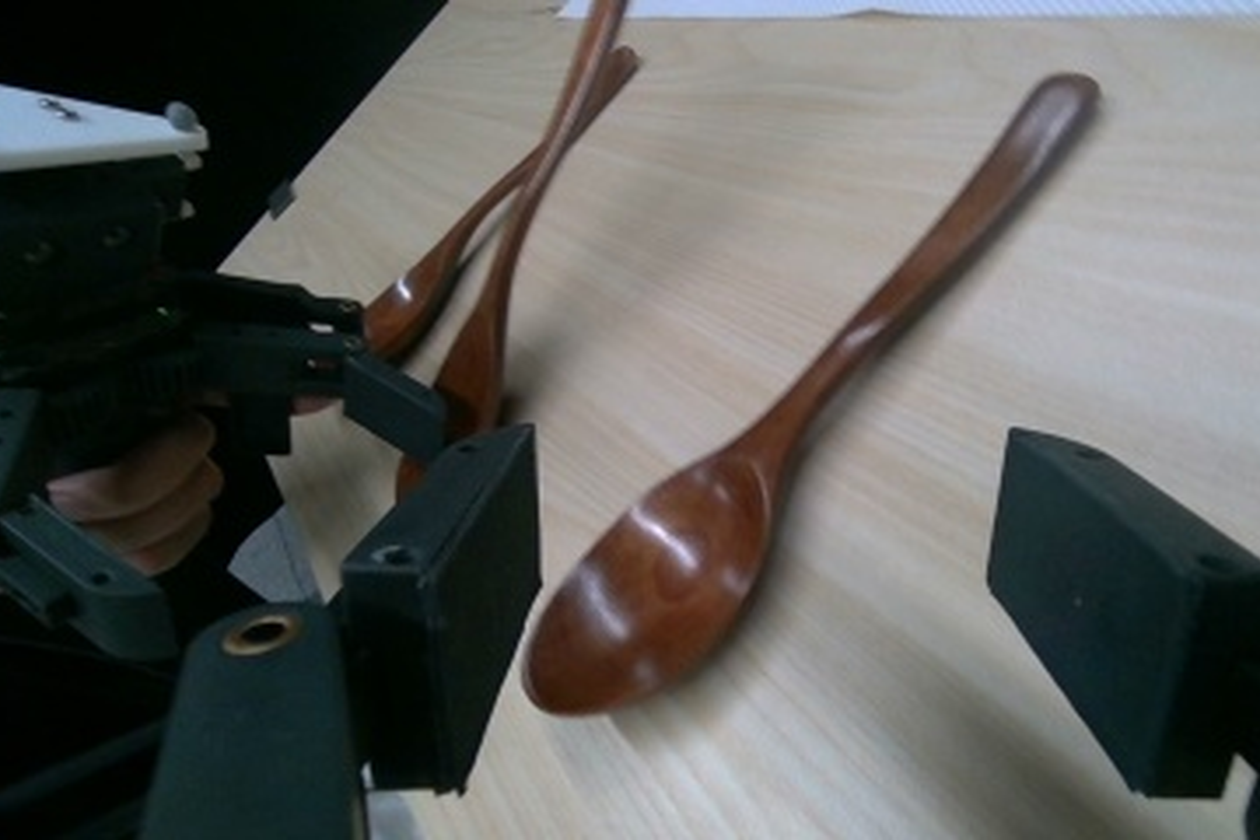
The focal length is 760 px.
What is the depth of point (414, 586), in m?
0.067
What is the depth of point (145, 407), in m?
0.223
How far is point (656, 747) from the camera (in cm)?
15.5
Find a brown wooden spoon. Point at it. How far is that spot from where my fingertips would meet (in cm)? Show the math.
Where the fingertips would meet: pixel (751, 478), depth ≈ 11.2 cm
Brown wooden spoon: pixel (638, 617), depth ≈ 15.6 cm
Ahead = object depth - fingertip depth = 15.6 - 11.2 = 4.4 cm
Right of the fingertips ≈ -2.0 cm
Down from the fingertips ≈ 3.2 cm
Total distance = √(ahead² + right² + down²) = √(4.4² + (-2.0)² + 3.2²) = 5.8 cm
